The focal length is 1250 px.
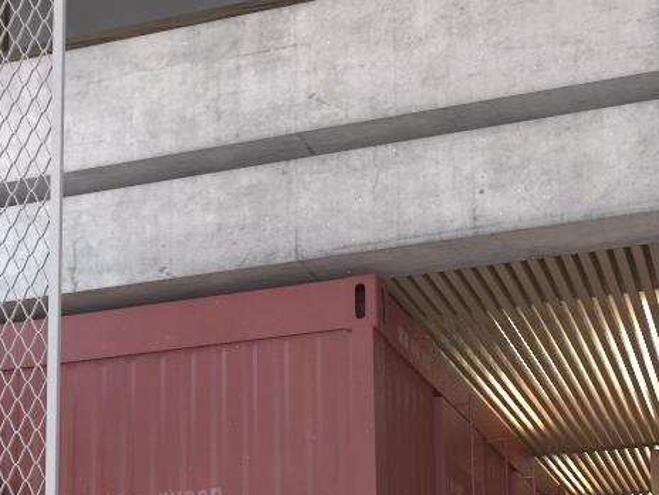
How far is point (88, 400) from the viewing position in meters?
5.52

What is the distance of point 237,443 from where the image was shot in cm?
521

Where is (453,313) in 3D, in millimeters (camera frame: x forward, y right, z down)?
(5968, 586, 305)

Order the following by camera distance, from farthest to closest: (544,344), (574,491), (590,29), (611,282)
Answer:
(574,491), (544,344), (611,282), (590,29)

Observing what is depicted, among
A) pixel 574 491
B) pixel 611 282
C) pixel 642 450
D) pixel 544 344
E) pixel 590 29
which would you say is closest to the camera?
pixel 590 29

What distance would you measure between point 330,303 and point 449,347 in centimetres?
133

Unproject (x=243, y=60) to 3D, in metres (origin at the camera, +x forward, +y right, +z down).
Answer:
(5.70, -0.36, -0.77)

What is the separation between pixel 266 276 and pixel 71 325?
93 centimetres

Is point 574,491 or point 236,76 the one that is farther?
point 574,491

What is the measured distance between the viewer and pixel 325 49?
18.3 feet

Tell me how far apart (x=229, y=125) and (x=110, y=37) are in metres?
0.84

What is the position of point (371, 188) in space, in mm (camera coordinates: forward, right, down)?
(5273, 173, -229)

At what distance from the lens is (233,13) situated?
5884mm

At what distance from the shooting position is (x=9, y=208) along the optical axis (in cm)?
587

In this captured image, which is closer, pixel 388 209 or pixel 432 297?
pixel 388 209

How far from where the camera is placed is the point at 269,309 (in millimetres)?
5355

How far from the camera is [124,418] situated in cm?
544

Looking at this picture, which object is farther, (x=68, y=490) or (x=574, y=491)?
(x=574, y=491)

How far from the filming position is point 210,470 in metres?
5.21

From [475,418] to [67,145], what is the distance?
8.36 ft

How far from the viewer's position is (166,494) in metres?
5.24

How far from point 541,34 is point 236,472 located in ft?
7.02

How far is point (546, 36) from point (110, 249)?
2027 millimetres
